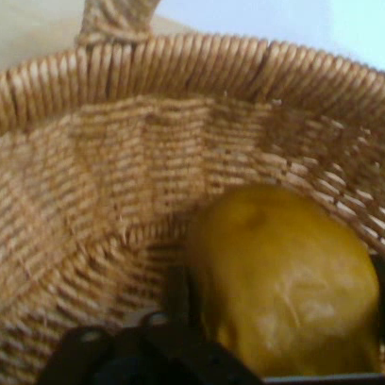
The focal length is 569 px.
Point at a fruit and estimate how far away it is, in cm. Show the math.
Position in the image: (281, 277)
Opposite edges: (169, 284), (377, 277)
Size in the image = sqrt((377 - 169)^2 + (284 - 277)^2) = 208 px
Physical size: about 5.8 cm
Depth = focal length * physical size / size in the image = 569 * 5.8 / 208 = 15.9 cm
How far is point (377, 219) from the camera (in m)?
0.22
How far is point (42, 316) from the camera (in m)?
0.21
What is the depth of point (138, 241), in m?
0.22
